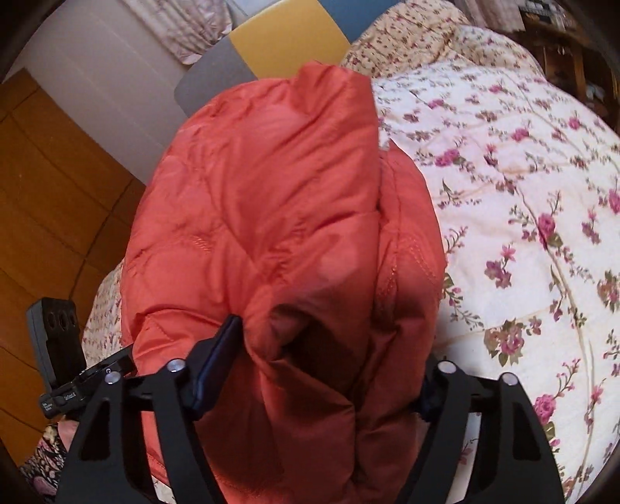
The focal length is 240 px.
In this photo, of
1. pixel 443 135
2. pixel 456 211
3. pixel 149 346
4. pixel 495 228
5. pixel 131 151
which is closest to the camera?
pixel 149 346

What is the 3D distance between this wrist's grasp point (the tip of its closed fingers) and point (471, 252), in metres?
0.114

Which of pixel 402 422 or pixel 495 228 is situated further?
pixel 495 228

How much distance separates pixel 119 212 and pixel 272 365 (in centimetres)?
183.8

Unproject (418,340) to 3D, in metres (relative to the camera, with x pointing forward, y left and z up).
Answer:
(0.073, -0.037, -0.028)

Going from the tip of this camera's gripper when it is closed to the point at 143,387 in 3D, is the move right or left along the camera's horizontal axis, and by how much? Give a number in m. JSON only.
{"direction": "left", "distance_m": 0.058}

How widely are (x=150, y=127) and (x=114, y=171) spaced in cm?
48.3

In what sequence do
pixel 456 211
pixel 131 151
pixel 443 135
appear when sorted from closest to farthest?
pixel 456 211 → pixel 443 135 → pixel 131 151

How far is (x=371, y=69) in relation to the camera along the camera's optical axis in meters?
0.639

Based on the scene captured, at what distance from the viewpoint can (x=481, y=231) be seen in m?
0.134

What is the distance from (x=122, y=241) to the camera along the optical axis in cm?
125.7

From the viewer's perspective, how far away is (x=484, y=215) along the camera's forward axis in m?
0.137

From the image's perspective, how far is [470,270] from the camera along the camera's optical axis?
12.8 centimetres

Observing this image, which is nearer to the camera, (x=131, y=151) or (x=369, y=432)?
(x=369, y=432)

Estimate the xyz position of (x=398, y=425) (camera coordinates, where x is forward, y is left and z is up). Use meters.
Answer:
(0.068, -0.033, -0.062)

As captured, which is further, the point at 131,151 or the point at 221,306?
the point at 131,151

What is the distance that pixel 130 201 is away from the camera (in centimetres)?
137.4

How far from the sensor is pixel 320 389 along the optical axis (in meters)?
0.076

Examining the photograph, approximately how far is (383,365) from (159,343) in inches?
4.18

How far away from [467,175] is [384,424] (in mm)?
191

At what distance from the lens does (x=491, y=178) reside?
145 mm

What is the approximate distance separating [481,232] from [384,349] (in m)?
0.120

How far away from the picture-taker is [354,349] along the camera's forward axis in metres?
0.078

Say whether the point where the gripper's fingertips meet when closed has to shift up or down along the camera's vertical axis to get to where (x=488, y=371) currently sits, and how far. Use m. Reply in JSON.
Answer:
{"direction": "down", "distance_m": 0.025}

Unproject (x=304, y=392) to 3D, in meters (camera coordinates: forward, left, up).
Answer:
(0.076, 0.002, -0.048)

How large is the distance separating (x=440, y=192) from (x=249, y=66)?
93.6cm

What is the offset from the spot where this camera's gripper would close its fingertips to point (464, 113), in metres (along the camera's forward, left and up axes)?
(0.064, -0.177, 0.204)
